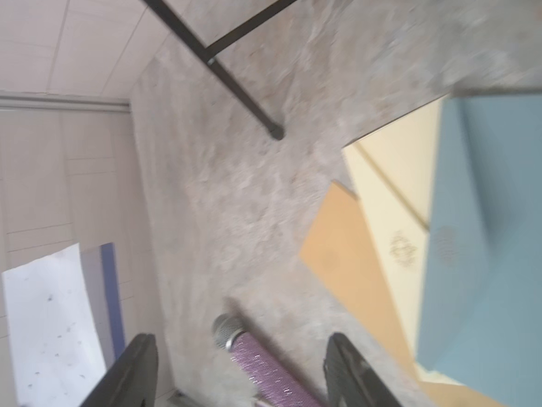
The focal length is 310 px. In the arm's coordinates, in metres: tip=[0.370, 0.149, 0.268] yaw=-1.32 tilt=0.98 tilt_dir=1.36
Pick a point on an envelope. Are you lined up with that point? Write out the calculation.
Envelope: at (336, 252)
Spot straight below the gripper: (496, 221)
Gap right in the image ≈ -0.144 m
Gap up in the image ≈ -0.064 m
Image right, in the arm's axes = (cos(yaw), sin(yaw)) = (cos(-1.32), sin(-1.32)) = (0.248, -0.969)
Image up, in the arm's axes = (-sin(yaw), cos(yaw)) = (0.969, 0.248)
Move = gap right * image right + gap up * image up = -0.144 * (0.248, -0.969) + (-0.064) * (0.969, 0.248) = (-0.098, 0.124) m
Goal = tip + move = (0.370, 0.149) + (-0.098, 0.124) = (0.272, 0.273) m
Distance to move = sqrt((-0.098)^2 + 0.124^2) = 0.158 m
Lined up (within 0.02 m)? 0.158 >= 0.02, so no
